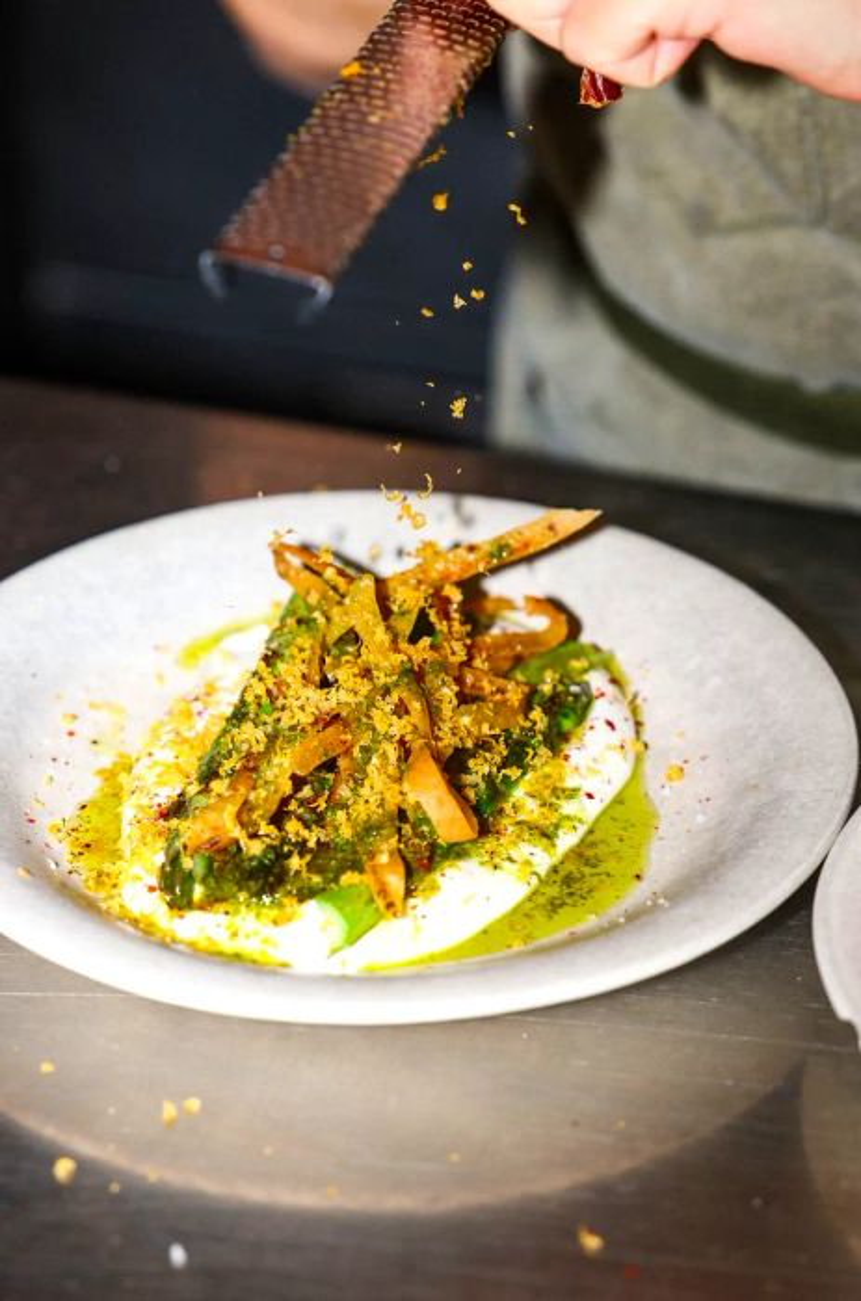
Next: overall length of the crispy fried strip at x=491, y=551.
71mm
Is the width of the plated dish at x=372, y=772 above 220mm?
no
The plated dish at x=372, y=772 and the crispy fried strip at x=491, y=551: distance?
111mm
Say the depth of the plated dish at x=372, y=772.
683mm
